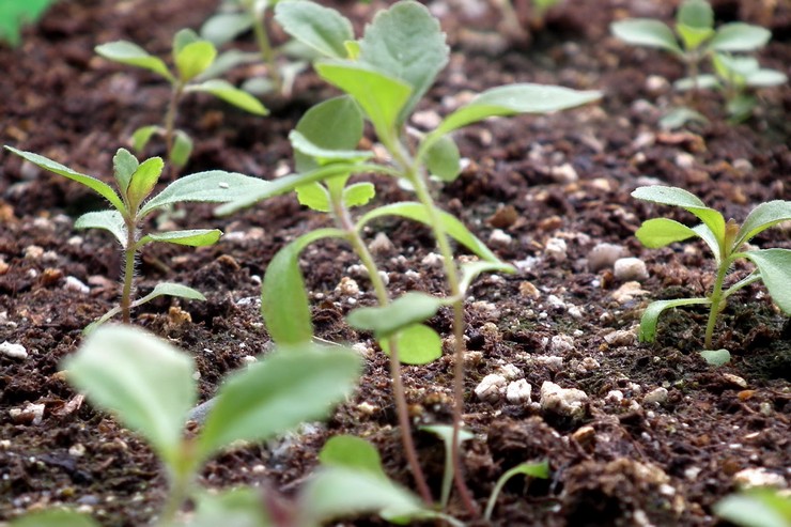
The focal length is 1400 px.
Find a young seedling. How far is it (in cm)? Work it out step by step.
Position in the image: (181, 84)
Opposite edges: (129, 42), (256, 114)
Apparent size = √((256 − 129)² + (114 − 42)²) = 146 px
Actual size ≈ 2.1 cm
Distance from the camera = focal length × actual size ÷ apparent size = 1400 × 2.1 ÷ 146 = 20.1 cm
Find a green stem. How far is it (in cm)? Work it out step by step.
Position in the image: (392, 345)
Opposite edges: (341, 198), (429, 506)
Apparent size = √((429 − 341)² + (506 − 198)²) = 320 px
Actual size ≈ 3.0 cm
Distance from the camera = focal length × actual size ÷ apparent size = 1400 × 3.0 ÷ 320 = 13.1 cm
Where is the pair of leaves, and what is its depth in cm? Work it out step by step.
Position in the image: (237, 403)
Opposite edges: (68, 377), (344, 397)
Apparent size = √((344 − 68)² + (397 − 377)²) = 277 px
Actual size ≈ 2.2 cm
Distance from the camera = focal length × actual size ÷ apparent size = 1400 × 2.2 ÷ 277 = 11.1 cm
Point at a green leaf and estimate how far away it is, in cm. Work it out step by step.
Position in the image: (511, 105)
Opposite edges: (423, 141), (599, 92)
Apparent size = √((599 − 423)² + (141 − 92)²) = 183 px
Actual size ≈ 1.6 cm
Distance from the camera = focal length × actual size ÷ apparent size = 1400 × 1.6 ÷ 183 = 12.2 cm
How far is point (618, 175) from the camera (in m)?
0.212
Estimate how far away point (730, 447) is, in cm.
14.0
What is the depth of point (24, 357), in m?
0.160
